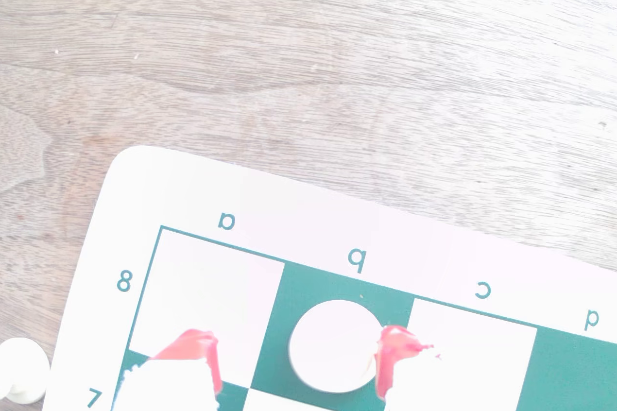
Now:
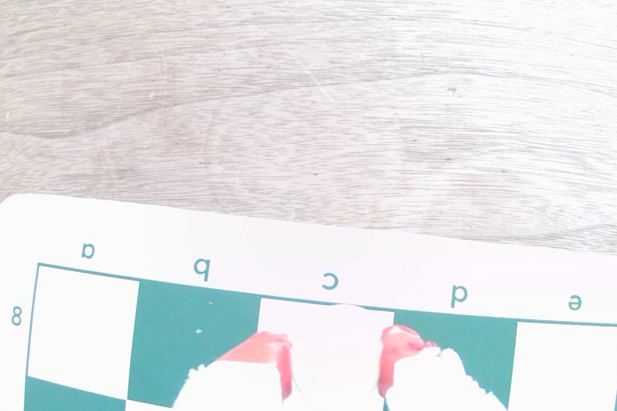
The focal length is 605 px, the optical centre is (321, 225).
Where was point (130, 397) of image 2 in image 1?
[254, 386]
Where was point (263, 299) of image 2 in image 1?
[416, 300]
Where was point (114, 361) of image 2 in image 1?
[241, 345]
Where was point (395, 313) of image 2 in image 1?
[538, 329]
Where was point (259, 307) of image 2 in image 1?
[411, 307]
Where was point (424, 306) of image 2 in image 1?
[563, 326]
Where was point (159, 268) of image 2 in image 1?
[309, 252]
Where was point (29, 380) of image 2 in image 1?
[130, 354]
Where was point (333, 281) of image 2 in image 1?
[486, 290]
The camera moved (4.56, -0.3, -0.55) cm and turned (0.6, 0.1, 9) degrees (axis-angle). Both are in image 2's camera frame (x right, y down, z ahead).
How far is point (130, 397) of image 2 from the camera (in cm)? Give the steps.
Same point in image 1: (254, 386)
Lens distortion: too large to triangulate
Estimated depth ≈ 16.5 cm
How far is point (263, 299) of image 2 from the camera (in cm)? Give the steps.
Same point in image 1: (416, 300)
Lens distortion: small
Corrected for the turn = (416, 300) rotated by (-0.6, -0.1, -9) degrees = (426, 291)
Shift in x = 426 - 263 = 163 px
Pixels from centre = 426 - 321 = 105 px
Depth = (focal length × move right - pixels from centre × move ahead) / shift = (605 × 4.56 - 105 × (-0.55)) / 163 = (2758.8 - (-57.75)) / 163 = 2816.55 / 163 = 17.3 cm
